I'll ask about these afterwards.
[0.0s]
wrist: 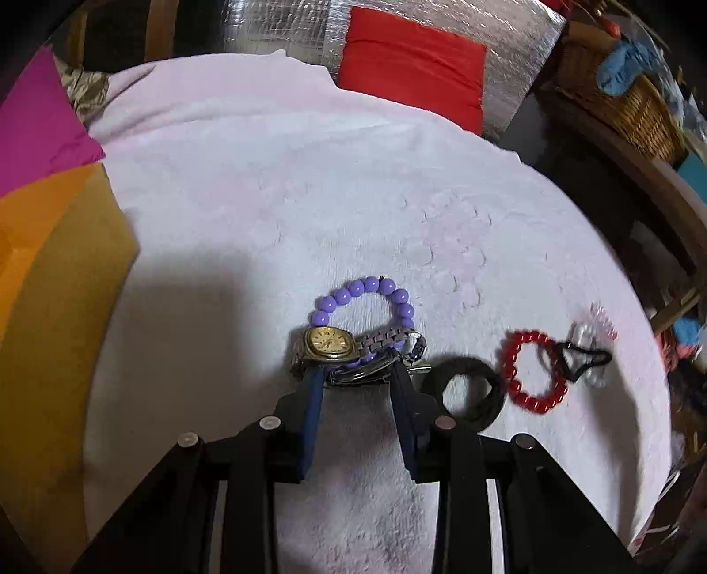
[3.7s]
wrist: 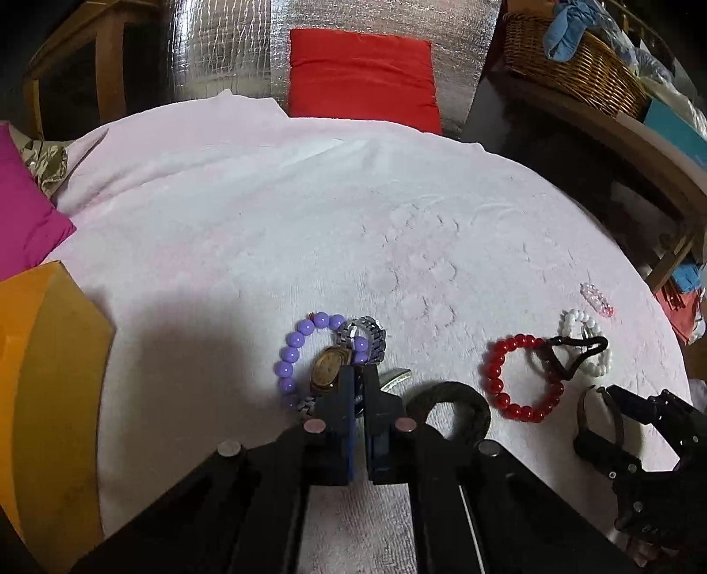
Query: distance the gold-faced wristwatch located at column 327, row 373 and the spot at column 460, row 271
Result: 128 mm
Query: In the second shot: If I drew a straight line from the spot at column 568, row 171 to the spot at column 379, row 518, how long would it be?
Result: 1086 mm
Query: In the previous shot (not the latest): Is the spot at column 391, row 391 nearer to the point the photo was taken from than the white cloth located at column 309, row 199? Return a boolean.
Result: True
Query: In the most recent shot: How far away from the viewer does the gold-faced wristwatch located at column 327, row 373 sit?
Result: 132 mm
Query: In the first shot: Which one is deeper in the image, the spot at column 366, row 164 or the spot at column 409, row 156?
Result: The spot at column 409, row 156
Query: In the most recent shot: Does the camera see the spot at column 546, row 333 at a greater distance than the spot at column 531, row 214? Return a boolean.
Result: False
